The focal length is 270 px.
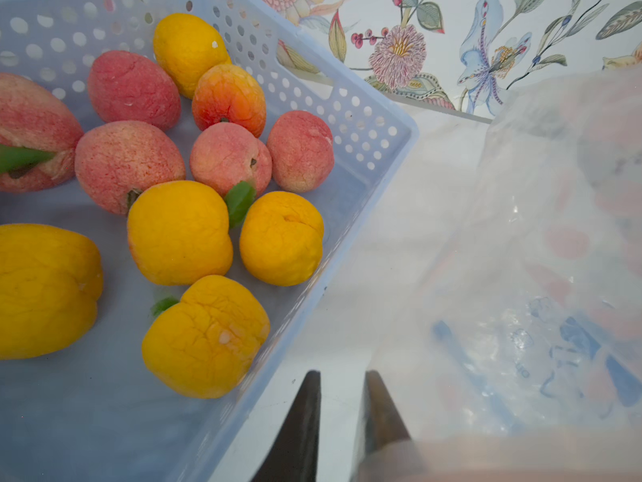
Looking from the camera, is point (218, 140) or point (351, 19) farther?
point (351, 19)

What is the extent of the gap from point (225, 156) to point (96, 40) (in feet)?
0.47

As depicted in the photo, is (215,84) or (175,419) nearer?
(175,419)

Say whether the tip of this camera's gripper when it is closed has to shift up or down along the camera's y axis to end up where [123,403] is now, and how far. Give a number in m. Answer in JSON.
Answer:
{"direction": "down", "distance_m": 0.041}

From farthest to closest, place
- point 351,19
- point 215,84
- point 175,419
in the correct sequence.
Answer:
point 351,19, point 215,84, point 175,419

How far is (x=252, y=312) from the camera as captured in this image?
16.3cm

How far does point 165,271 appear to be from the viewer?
16.9 cm

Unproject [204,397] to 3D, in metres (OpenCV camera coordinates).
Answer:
(-0.059, 0.075, 0.146)

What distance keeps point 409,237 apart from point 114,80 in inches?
10.96

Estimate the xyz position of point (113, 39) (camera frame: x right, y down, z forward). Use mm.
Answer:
(-168, -155, 231)

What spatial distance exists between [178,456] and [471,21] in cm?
55.5

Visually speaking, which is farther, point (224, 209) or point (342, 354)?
point (342, 354)

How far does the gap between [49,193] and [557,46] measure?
675 mm

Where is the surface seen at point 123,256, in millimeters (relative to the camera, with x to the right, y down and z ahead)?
(-138, 10, 202)

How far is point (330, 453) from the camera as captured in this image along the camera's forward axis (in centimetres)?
18.8

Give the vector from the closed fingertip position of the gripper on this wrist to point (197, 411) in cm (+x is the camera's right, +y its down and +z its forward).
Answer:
(-8.4, 5.1, 8.1)

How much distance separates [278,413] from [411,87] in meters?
0.47

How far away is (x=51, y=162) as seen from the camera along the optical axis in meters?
0.18

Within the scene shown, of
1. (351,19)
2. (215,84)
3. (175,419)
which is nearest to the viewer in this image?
(175,419)

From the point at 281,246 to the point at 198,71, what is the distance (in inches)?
6.77

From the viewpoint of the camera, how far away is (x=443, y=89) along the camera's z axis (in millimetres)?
454

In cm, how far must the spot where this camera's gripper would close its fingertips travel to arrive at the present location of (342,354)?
12.8

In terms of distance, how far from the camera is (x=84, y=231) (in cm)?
20.1

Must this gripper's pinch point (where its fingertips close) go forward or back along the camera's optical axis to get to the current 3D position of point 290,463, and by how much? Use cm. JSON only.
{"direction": "back", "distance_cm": 3.5}

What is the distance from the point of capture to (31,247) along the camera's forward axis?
5.58 inches

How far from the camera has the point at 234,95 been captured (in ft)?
0.74

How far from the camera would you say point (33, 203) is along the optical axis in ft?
0.65
